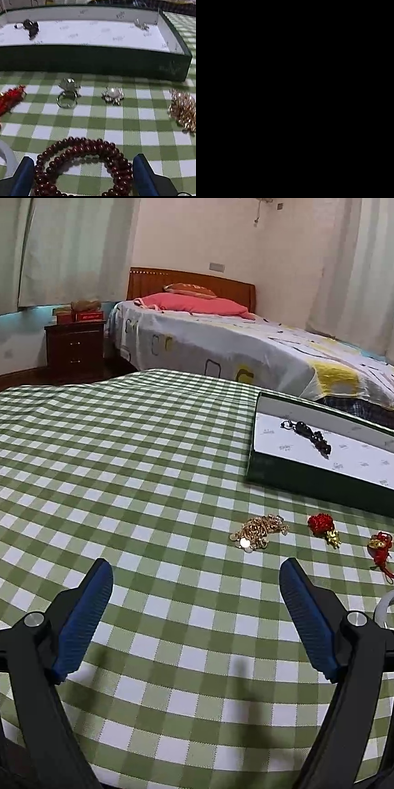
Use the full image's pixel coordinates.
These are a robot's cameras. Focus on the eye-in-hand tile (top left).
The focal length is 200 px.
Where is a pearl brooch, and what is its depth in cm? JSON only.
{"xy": [113, 95], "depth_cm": 18.6}
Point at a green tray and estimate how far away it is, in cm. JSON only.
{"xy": [68, 60], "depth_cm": 21.2}
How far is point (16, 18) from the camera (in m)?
0.386
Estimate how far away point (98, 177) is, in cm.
12.8
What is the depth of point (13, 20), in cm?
39.0
